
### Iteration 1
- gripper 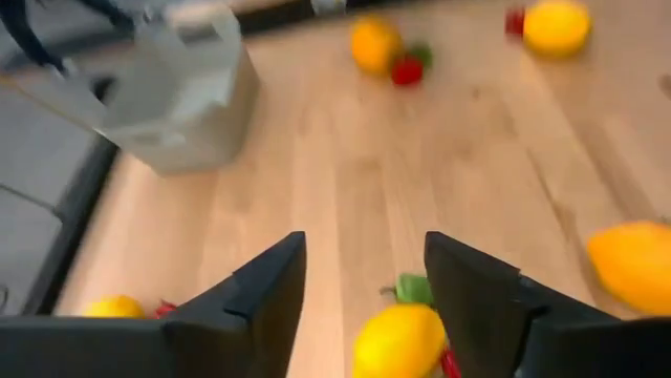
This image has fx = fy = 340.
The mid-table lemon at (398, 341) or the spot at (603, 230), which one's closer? The mid-table lemon at (398, 341).
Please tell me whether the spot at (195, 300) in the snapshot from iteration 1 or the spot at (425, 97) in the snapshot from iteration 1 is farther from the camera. The spot at (425, 97) in the snapshot from iteration 1.
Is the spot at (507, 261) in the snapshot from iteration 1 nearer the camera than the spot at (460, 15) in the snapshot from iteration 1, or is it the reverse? The spot at (507, 261) in the snapshot from iteration 1.

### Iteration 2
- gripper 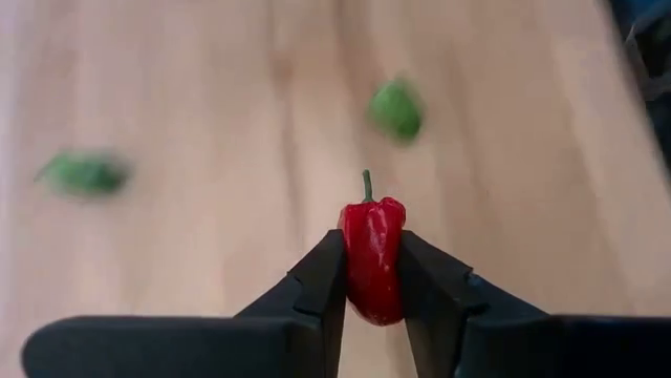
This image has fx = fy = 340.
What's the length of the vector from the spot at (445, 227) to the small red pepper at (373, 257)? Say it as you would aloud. Twelve centimetres.
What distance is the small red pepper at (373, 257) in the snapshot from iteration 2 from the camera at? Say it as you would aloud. Nine centimetres.

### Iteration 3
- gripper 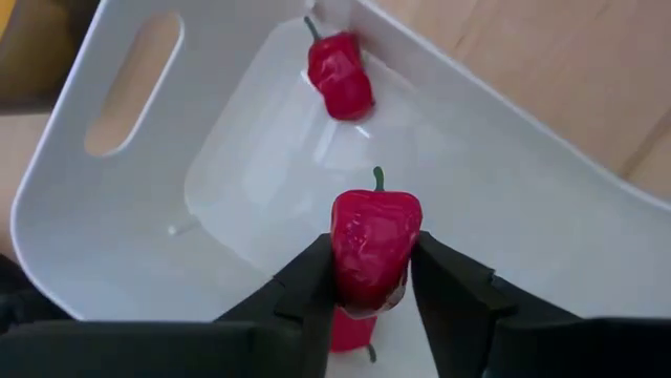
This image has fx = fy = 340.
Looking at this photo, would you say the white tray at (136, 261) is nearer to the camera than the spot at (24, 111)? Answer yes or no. Yes.

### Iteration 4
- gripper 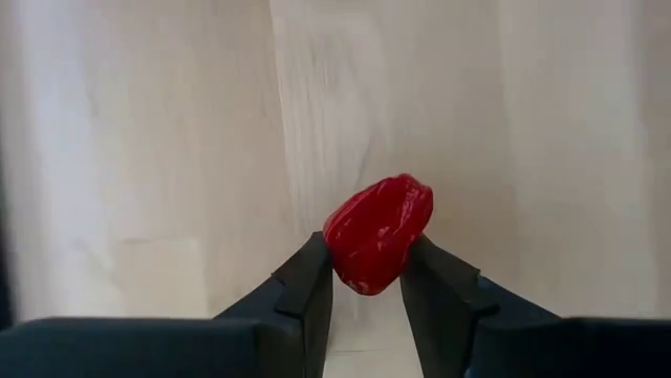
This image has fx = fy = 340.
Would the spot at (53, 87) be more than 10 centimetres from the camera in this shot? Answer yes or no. Yes.
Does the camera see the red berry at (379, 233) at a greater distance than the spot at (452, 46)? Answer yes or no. No.
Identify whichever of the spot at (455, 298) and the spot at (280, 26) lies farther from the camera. The spot at (280, 26).
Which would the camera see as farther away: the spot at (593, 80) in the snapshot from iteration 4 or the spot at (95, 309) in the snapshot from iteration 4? The spot at (95, 309) in the snapshot from iteration 4.
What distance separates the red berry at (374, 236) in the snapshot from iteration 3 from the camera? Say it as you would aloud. Nine centimetres.
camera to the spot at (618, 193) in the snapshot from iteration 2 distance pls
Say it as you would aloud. Twenty-one centimetres.
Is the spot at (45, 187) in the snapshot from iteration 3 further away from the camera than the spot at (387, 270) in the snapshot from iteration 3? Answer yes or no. Yes.
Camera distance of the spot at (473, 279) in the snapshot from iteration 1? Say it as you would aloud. Eight centimetres.
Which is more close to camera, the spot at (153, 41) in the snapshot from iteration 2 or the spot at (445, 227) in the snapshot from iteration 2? The spot at (445, 227) in the snapshot from iteration 2.
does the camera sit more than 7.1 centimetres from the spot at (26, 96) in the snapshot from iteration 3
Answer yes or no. Yes.
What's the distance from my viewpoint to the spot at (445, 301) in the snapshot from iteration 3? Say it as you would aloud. Eight centimetres.
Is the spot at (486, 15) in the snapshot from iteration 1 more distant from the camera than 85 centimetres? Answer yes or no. No.
